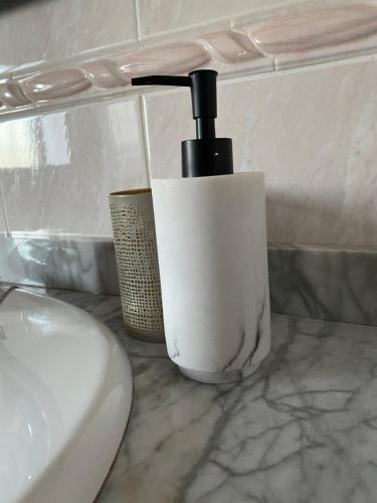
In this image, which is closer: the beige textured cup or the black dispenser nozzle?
Of the beige textured cup and the black dispenser nozzle, the one in front from the camera's view is the black dispenser nozzle.
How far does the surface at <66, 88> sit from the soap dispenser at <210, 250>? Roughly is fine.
In the real scene, the soap dispenser at <210, 250> and the surface at <66, 88> are separated by 26 cm, point to point.
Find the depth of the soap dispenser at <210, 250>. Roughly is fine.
The z-distance from the camera to the soap dispenser at <210, 250> is 39 cm.
